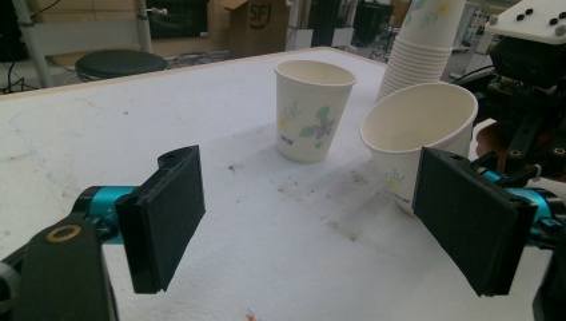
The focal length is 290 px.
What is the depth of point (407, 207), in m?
0.23
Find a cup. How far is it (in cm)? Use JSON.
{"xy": [307, 137], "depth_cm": 25.9}
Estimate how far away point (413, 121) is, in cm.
23.4
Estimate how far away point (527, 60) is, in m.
0.20
